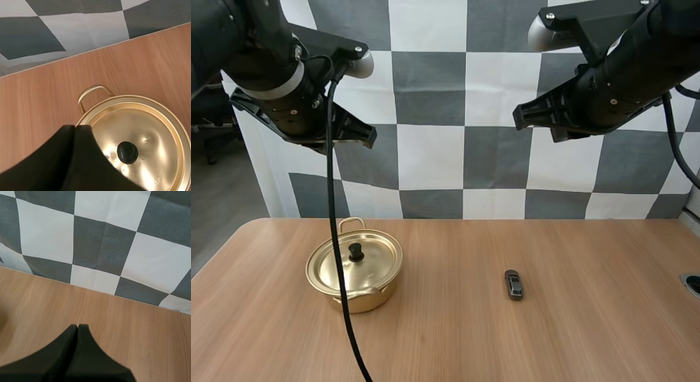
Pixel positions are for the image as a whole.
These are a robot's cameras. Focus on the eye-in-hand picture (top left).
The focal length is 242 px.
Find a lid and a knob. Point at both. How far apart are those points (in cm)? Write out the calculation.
Lid: pixel (157, 144), depth ~ 32.5 cm
Knob: pixel (127, 152), depth ~ 29.9 cm
Difference in the image plane ~ 4.2 cm
Depth difference = 32.5 - 29.9 = 2.6 cm
Distance = sqrt(difference in the image plane**2 + depth difference**2) = sqrt(4.2**2 + 2.6**2) = 4.9 cm
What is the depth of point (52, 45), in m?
0.556
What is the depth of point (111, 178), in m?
0.066
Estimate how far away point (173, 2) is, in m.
0.433
